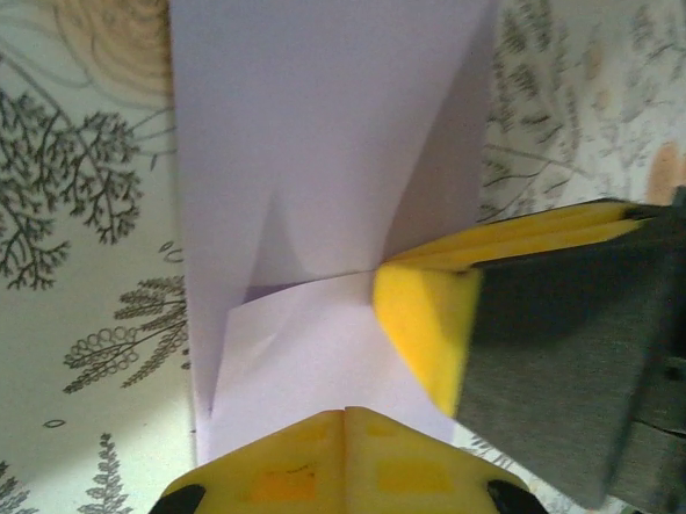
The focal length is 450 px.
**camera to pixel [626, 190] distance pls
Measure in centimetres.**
Roughly 21.9 cm.

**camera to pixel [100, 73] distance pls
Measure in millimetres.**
Approximately 77 mm.

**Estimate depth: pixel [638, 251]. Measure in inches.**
About 3.1 in.

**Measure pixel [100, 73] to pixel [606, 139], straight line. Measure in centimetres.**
The distance is about 19.5 cm.

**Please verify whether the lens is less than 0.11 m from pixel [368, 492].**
Yes

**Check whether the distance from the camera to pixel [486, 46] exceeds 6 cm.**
Yes

